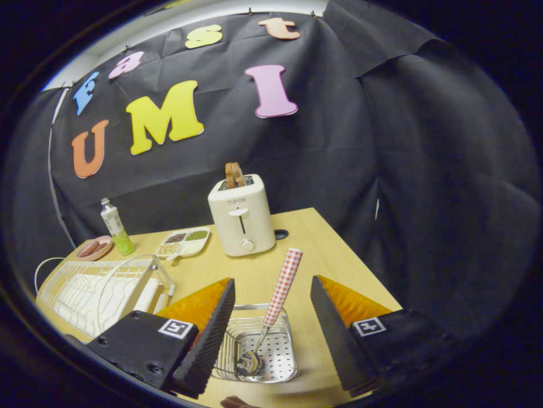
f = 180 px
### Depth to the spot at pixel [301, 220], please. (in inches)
~23.8 in

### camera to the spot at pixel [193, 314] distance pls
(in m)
~0.082 m

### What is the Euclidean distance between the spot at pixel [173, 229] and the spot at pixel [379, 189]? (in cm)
~96.6 cm

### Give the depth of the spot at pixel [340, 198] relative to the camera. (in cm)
~76.5 cm

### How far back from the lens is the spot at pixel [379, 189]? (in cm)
~76.0 cm

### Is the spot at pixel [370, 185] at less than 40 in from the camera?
yes

